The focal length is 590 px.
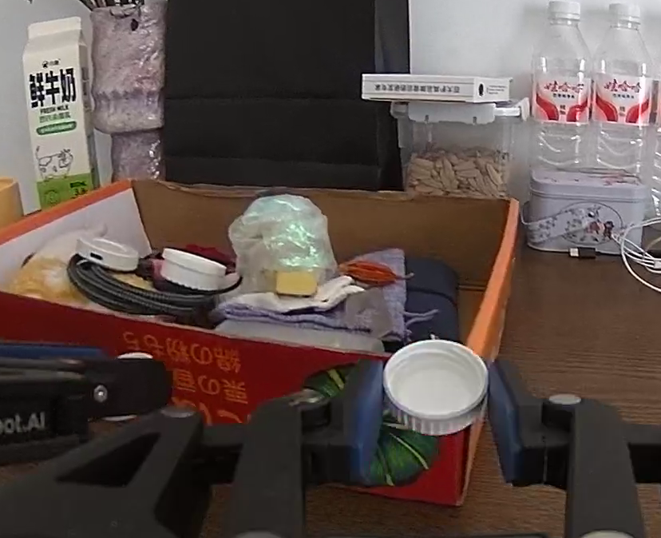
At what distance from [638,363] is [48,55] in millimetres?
666

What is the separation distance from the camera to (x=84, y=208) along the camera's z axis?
0.448 m

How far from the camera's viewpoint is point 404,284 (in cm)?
35.3

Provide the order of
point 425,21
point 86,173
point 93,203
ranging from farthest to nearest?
point 86,173 → point 425,21 → point 93,203

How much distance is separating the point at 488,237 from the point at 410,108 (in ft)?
0.524

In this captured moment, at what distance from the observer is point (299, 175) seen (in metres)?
0.594

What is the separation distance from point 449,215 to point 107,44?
1.505ft

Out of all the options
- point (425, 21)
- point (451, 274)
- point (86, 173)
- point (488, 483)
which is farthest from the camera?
point (86, 173)

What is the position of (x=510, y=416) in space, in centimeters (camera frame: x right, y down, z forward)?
(3.2, 2.7, 10.3)

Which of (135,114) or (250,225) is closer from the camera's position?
(250,225)

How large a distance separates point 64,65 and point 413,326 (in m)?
0.541

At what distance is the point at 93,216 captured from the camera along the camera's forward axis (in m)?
0.458

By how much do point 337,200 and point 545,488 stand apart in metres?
0.268

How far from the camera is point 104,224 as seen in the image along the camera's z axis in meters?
0.469

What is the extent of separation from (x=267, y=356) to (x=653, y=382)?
0.215m

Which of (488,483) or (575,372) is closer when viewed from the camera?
(488,483)

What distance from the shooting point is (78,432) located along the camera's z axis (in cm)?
12.8

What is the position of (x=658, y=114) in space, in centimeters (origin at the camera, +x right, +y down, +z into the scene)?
(31.6, -15.0, 50.2)

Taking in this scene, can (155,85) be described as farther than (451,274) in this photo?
Yes

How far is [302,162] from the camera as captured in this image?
23.14 inches

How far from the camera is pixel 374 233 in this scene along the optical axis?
1.435 ft

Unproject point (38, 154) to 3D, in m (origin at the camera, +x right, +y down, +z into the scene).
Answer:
(-0.354, -0.128, 0.642)

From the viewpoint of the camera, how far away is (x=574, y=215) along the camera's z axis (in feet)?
1.575
